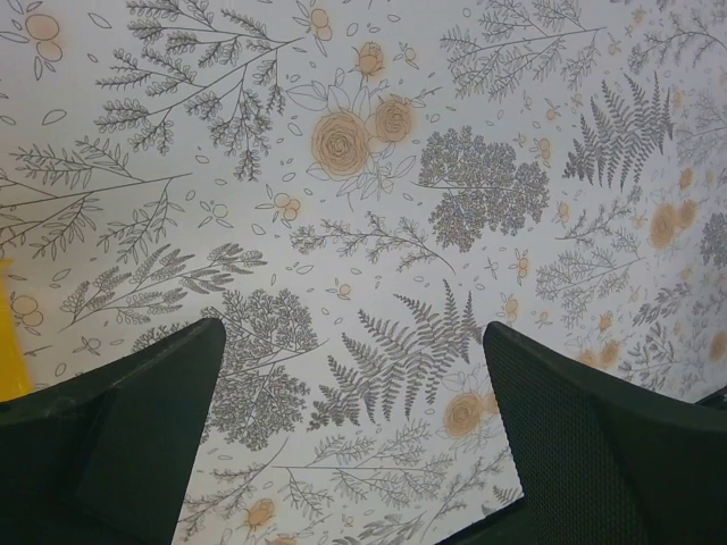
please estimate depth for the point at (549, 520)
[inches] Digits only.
3.9
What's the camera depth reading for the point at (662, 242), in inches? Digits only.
17.8
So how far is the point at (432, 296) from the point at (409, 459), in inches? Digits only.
5.2
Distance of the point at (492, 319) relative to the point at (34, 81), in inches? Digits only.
13.0
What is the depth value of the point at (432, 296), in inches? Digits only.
13.0
